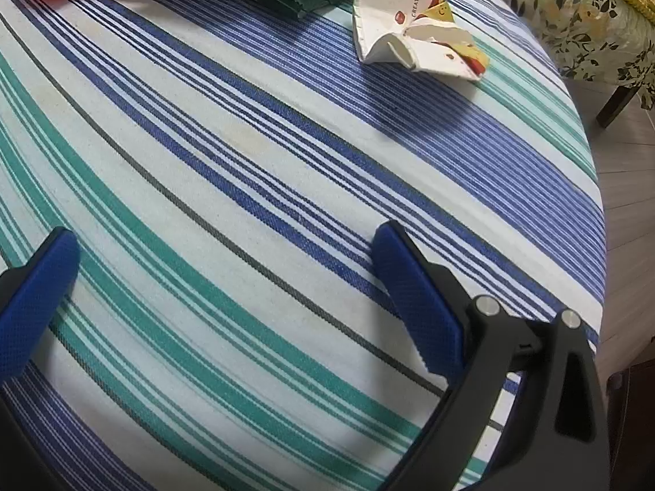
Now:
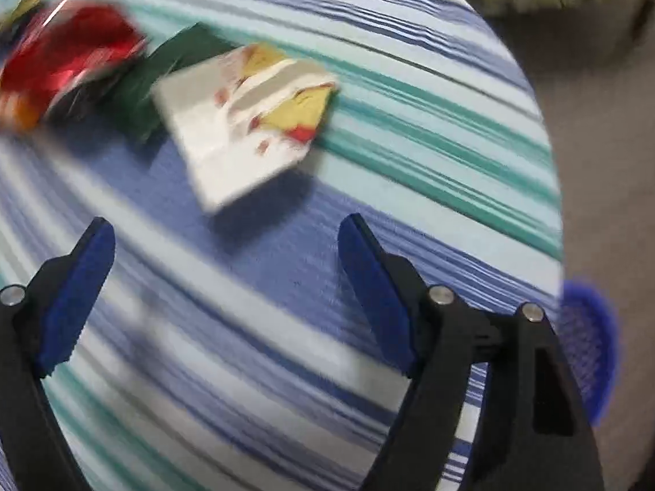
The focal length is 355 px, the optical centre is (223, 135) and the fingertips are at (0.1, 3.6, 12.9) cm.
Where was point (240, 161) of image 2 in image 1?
[433, 55]
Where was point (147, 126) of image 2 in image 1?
[304, 7]
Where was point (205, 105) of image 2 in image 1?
[386, 15]
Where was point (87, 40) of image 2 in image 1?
out of view
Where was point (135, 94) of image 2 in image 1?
out of view
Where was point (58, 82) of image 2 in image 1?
out of view
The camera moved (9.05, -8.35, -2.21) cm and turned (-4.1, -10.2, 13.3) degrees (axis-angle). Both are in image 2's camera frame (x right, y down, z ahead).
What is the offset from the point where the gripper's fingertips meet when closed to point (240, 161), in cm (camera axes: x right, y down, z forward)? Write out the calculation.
In image 1: (433, 55)
Lens distortion: too large to triangulate
Depth by eye ~ 13.5 cm
Right of the camera = (x - centre x) * depth / focal length = (240 - 223) * 13.5 / 355 = 0.6 cm
Down from the camera = (y - centre y) * depth / focal length = (161 - 135) * 13.5 / 355 = 1.0 cm
From the fingertips = (right, down, depth) - fingertips = (0.6, 1.0, 13.5) - (0.1, 3.6, 12.9) = (0.5, -2.6, 0.6) cm
Between the fingers? no
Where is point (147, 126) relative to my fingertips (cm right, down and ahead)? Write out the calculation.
In image 1: (304, 7)
Lens distortion: small
Without the rotation = (304, 7) rotated by (4.1, 10.2, -13.3) degrees = (339, -54)
Parallax in x = 339 - 147 = 192 px
Pixels from centre = 339 - 223 = 116 px
Depth = (focal length * move right - pixels from centre * move ahead) / parallax = (355 * 9.05 - 116 * (-2.21)) / 192 = (3212.75 - (-256.36)) / 192 = 3469.11 / 192 = 18.1 cm
Right of the camera = (x - centre x) * depth / focal length = (147 - 223) * 18.1 / 355 = -3.9 cm
Down from the camera = (y - centre y) * depth / focal length = (126 - 135) * 18.1 / 355 = -0.5 cm
From the fingertips = (right, down, depth) - fingertips = (-3.9, -0.5, 18.1) - (0.1, 3.6, 12.9) = (-4.0, -4.1, 5.2) cm
Between the fingers? no
